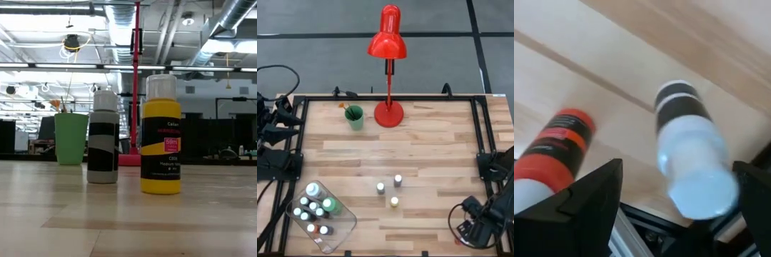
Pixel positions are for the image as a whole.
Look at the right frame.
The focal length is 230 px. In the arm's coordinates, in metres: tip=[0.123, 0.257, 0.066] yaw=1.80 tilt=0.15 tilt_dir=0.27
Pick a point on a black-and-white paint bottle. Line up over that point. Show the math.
Black-and-white paint bottle: pixel (689, 160)
Spot straight below the gripper: (680, 169)
Gap right in the image: about 0.002 m
Gap up in the image: about 0.013 m
Image right, in the arm's axes = (cos(yaw), sin(yaw)) = (cos(1.80), sin(1.80)) = (-0.227, 0.974)
Image up, in the arm's axes = (-sin(yaw), cos(yaw)) = (-0.974, -0.227)
Move = gap right * image right + gap up * image up = 0.002 * (-0.227, 0.974) + 0.013 * (-0.974, -0.227) = (-0.013, -0.001) m
New position = tip + move = (0.123, 0.257) + (-0.013, -0.001) = (0.110, 0.256) m
Length of the move = sqrt((-0.013)^2 + (-0.001)^2) = 0.013 m
Lined up before the move (within 0.02 m)? 0.013 < 0.02, so yes
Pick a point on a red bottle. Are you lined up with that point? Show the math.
Red bottle: pixel (547, 163)
Spot straight below the gripper: (680, 169)
Gap right in the image: about -0.069 m
Gap up in the image: about -0.004 m
Image right, in the arm's axes = (cos(yaw), sin(yaw)) = (cos(1.80), sin(1.80)) = (-0.227, 0.974)
Image up, in the arm's axes = (-sin(yaw), cos(yaw)) = (-0.974, -0.227)
Move = gap right * image right + gap up * image up = -0.069 * (-0.227, 0.974) + (-0.004) * (-0.974, -0.227) = (0.020, -0.066) m
New position = tip + move = (0.123, 0.257) + (0.020, -0.066) = (0.143, 0.191) m
Length of the move = sqrt(0.020^2 + (-0.066)^2) = 0.069 m
Lined up (within 0.02 m)? 0.069 >= 0.02, so no
